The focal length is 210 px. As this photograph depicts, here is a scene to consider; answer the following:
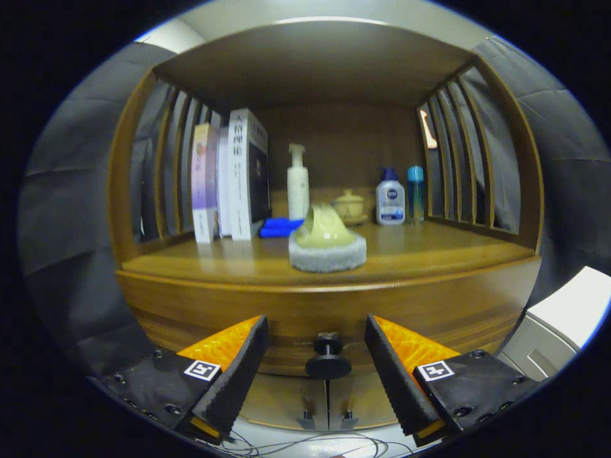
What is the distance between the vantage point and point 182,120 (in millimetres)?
291

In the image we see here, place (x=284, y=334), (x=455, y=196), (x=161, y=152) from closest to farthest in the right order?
(x=284, y=334), (x=161, y=152), (x=455, y=196)

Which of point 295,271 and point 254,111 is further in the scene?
point 254,111

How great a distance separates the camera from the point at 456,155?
30.0 centimetres

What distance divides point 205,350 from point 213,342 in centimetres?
1.0

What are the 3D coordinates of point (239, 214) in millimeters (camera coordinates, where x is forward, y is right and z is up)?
(329, -108, 28)

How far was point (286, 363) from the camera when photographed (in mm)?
157

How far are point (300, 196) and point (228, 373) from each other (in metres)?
0.36

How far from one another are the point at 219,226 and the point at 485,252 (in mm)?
404

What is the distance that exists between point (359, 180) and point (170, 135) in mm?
433

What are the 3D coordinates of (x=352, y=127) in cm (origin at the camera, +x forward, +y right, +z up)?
(46.4, 11.5, 29.9)

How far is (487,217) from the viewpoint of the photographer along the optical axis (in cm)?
23.5

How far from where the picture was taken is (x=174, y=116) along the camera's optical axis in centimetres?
27.1

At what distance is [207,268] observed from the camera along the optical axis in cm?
18.7

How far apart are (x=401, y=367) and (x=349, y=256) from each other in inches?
4.38

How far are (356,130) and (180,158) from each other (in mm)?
411

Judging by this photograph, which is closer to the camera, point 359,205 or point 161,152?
point 161,152

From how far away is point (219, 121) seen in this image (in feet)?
1.48

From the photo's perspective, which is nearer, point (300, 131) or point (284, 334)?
point (284, 334)

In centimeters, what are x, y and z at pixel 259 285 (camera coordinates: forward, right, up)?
(15.7, -3.7, -5.1)

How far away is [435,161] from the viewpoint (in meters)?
0.41

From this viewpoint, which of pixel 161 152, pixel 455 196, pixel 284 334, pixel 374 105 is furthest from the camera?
pixel 374 105

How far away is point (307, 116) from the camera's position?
46.8cm
